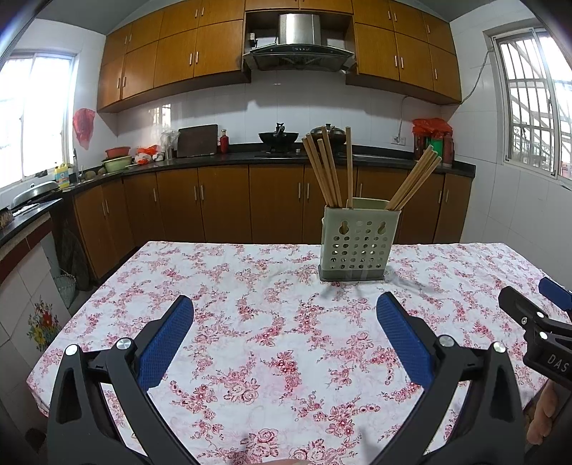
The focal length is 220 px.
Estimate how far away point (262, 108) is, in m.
1.80
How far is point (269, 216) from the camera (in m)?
1.60
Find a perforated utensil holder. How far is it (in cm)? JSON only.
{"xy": [358, 236], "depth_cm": 36.2}
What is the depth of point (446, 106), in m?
1.57
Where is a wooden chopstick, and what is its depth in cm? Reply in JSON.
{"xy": [425, 175], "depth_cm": 28.7}
